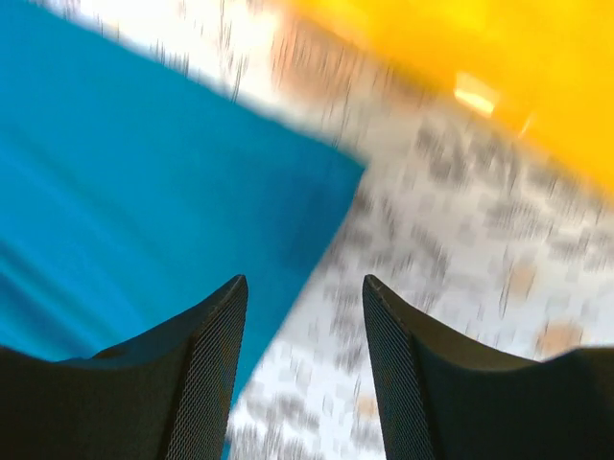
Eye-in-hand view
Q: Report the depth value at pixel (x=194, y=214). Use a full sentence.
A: The range from the camera to pixel (x=194, y=214) is 18.9 centimeters.
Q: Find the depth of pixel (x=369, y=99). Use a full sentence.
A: In this image, the depth of pixel (x=369, y=99) is roughly 16.1 centimeters.
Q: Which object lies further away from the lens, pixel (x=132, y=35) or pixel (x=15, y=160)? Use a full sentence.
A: Of pixel (x=132, y=35) and pixel (x=15, y=160), the more remote from the camera is pixel (x=15, y=160).
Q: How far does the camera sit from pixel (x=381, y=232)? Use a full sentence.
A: Looking through the camera, pixel (x=381, y=232) is about 17.9 centimeters away.
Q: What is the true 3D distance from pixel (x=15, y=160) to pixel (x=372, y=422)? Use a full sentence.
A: Pixel (x=15, y=160) and pixel (x=372, y=422) sit about 24.3 centimeters from each other.
